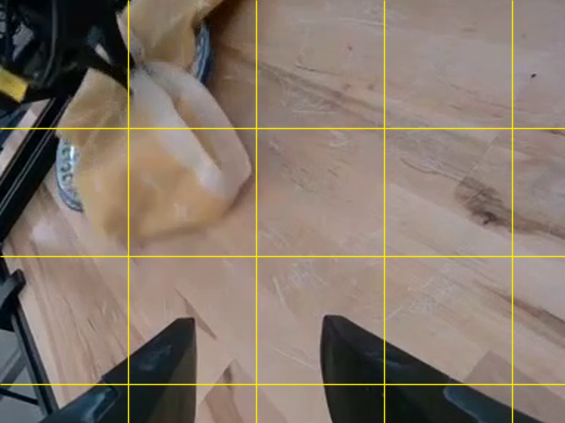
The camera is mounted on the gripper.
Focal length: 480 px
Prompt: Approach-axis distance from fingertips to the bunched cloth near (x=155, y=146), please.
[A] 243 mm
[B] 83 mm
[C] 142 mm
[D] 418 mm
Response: A

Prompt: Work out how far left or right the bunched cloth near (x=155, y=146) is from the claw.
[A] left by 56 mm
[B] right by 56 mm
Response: A

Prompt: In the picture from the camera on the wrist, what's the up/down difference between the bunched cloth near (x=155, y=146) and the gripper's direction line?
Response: Up by 10 mm.

